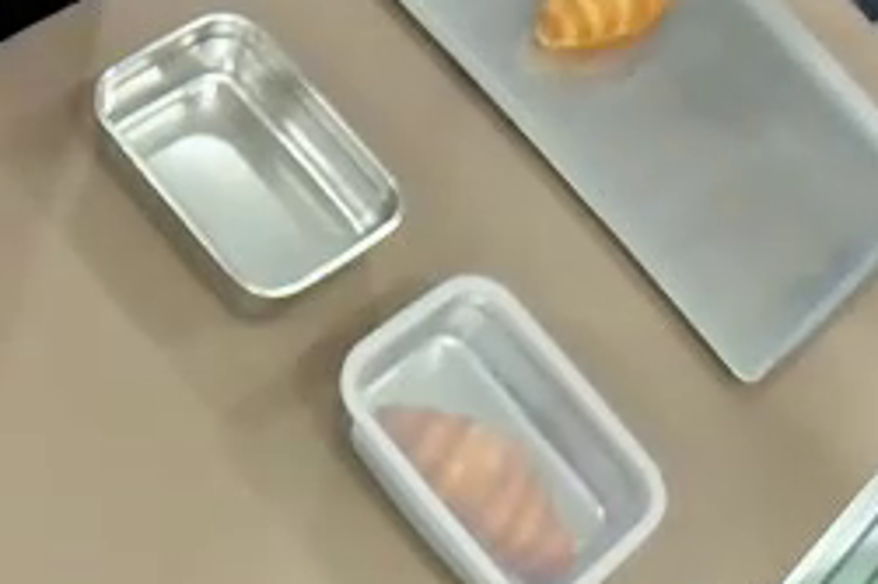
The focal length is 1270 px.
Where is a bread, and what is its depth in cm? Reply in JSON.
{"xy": [606, 1], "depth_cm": 86.7}
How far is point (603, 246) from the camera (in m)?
0.848
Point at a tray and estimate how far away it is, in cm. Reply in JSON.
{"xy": [715, 141], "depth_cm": 90.0}
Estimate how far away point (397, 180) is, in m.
0.833
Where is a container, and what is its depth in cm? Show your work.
Location: (225, 141)
Opposite edges: (150, 46), (338, 272)
Apparent size = √((338 − 150)² + (272 − 46)²) = 294 px
True size ≈ 18.8 cm
Distance = focal length × true size / apparent size = 1270 × 18.8 / 294 = 81.2 cm
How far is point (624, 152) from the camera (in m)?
0.878
